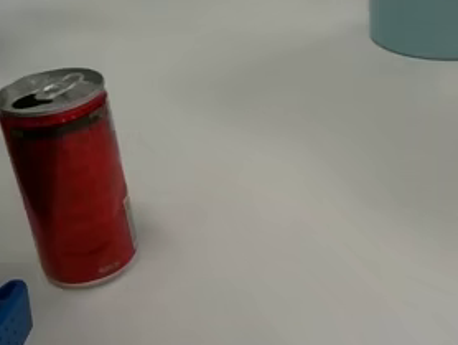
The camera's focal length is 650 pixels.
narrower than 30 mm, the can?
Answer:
no
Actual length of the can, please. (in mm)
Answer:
110 mm
